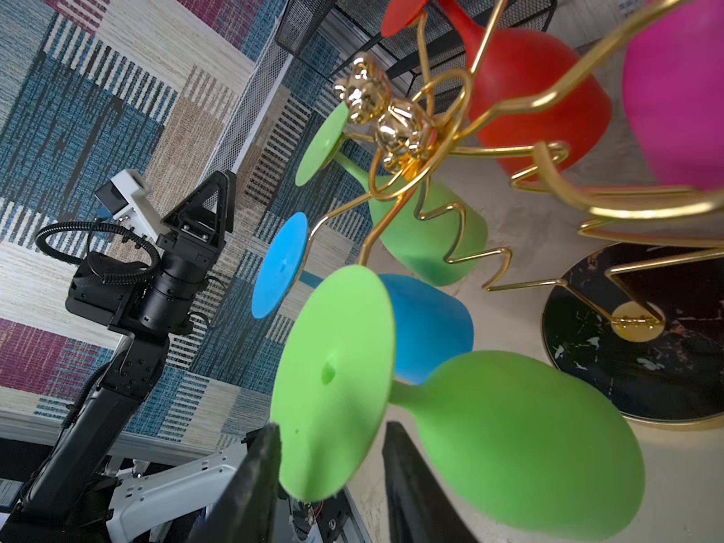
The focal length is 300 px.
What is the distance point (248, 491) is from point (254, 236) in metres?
0.715

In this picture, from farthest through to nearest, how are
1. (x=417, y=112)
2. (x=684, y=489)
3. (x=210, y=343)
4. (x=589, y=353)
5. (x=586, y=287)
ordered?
(x=210, y=343), (x=586, y=287), (x=589, y=353), (x=684, y=489), (x=417, y=112)

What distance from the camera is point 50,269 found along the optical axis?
555 mm

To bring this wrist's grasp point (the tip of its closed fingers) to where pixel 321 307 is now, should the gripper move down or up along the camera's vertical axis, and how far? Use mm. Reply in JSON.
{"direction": "up", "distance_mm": 35}

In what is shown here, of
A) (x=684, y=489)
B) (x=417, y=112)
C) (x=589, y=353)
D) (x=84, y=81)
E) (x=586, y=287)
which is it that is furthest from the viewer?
(x=84, y=81)

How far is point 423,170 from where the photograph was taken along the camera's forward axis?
0.137m

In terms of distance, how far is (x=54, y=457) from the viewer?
341 mm

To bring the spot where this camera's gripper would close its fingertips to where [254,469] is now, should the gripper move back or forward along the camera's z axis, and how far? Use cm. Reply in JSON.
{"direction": "back", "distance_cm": 2.3}

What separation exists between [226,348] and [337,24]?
0.760 m

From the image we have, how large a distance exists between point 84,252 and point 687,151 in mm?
834

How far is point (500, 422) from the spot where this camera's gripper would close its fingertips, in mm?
79

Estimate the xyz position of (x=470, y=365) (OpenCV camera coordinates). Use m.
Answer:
(0.051, 0.042, 0.153)

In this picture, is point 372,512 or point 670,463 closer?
point 670,463

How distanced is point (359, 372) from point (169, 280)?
35.8cm

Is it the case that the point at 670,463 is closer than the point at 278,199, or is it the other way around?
the point at 670,463

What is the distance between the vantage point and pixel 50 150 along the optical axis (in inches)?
20.37

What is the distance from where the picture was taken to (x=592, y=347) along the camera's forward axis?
311mm

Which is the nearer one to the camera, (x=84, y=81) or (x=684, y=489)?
(x=684, y=489)

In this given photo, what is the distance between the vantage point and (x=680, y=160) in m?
0.172

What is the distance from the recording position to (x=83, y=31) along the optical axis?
1.658 feet

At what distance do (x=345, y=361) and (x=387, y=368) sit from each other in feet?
0.077

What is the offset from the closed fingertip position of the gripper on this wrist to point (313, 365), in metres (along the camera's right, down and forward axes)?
(-0.009, -0.015, 0.026)

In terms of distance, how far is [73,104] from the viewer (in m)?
0.519

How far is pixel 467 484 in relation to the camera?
0.457 feet

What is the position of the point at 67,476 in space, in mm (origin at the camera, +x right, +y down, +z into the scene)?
(-365, 238, 346)

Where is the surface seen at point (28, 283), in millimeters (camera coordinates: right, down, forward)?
(-662, 21, 543)

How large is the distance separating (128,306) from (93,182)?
1.248 feet
